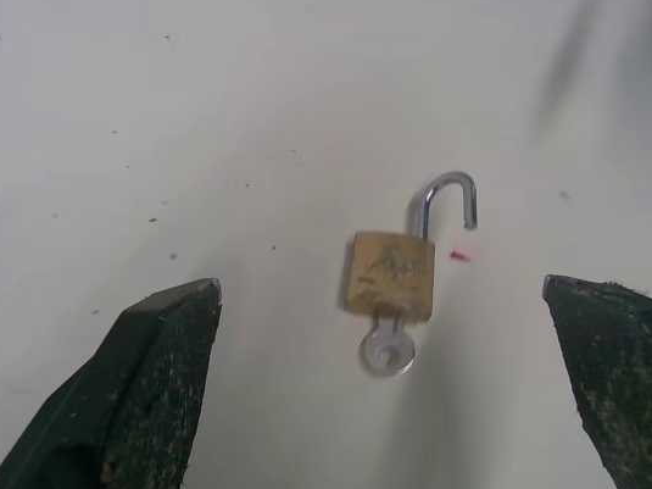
What is the distance between the camera and the spot at pixel (293, 176)? Measure in centimetres. -> 15.2cm.
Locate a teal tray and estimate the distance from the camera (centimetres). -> Not in frame.
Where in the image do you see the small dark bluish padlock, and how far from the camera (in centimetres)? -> Can't see any small dark bluish padlock.
Where in the image can you see a brass padlock? -> (389, 274)
At which pixel can you see a key, and how far away, in centimetres? -> (389, 348), 13.1cm
